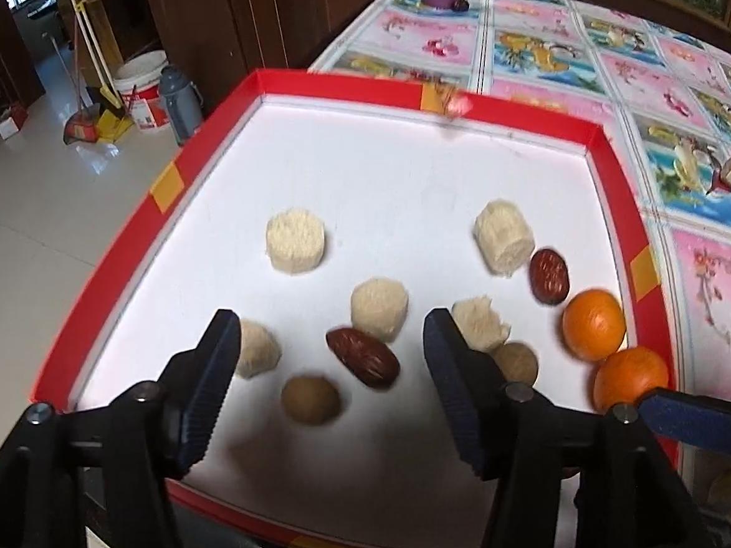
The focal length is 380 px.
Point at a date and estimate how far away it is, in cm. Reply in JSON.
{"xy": [359, 351], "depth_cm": 14.0}
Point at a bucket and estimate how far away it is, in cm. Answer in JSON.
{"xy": [138, 79], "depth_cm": 151.1}
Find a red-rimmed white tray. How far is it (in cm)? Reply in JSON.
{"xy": [377, 487], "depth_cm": 11.6}
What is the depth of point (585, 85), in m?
0.306
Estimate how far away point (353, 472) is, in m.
0.120
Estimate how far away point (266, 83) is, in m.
0.274
